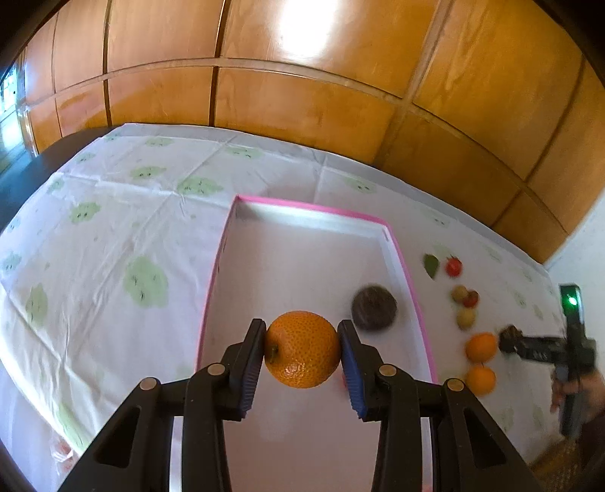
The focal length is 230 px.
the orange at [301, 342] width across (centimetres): 3.3
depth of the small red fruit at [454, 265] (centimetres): 29.2
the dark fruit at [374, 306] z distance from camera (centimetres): 19.8
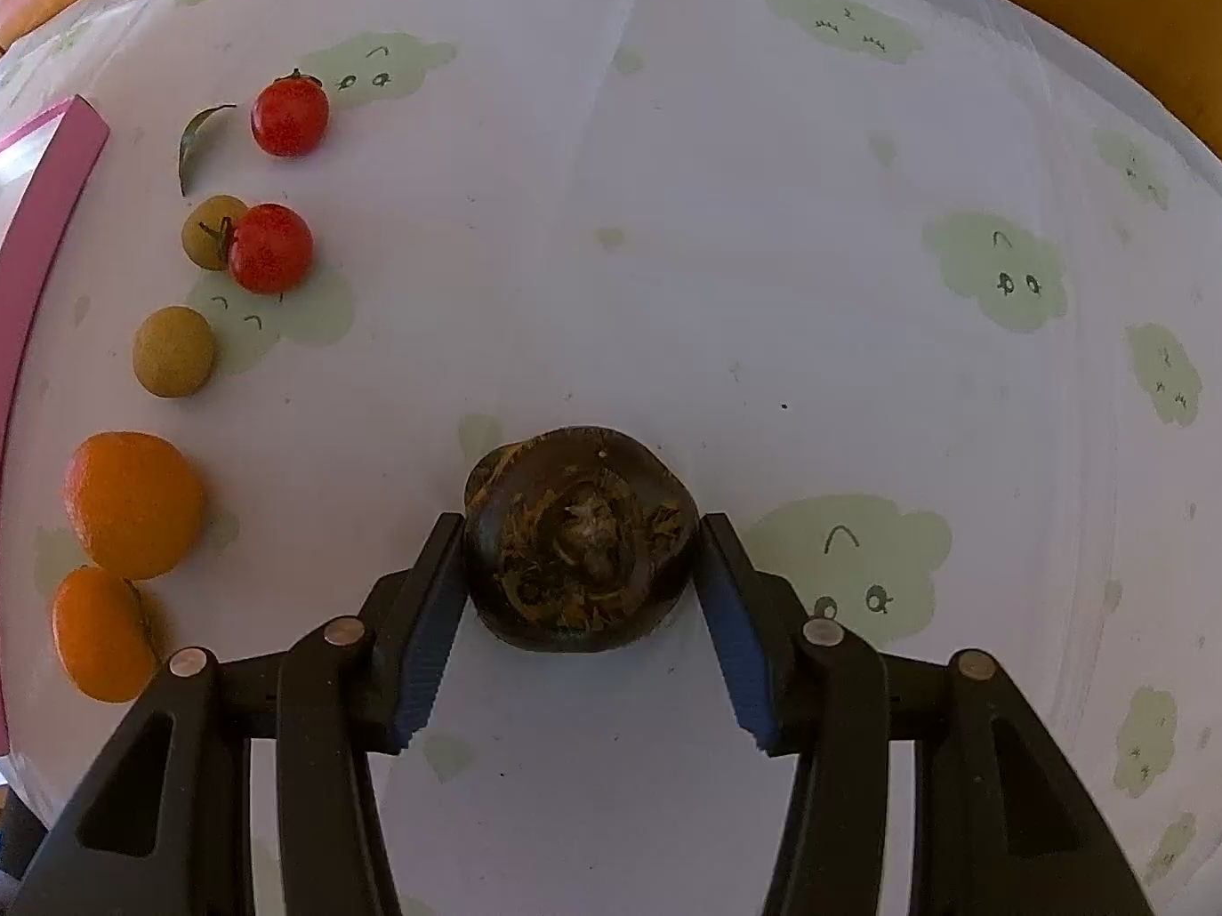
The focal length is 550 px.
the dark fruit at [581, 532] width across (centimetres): 4.6
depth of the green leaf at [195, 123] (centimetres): 15.9
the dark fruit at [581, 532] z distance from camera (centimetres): 10.1
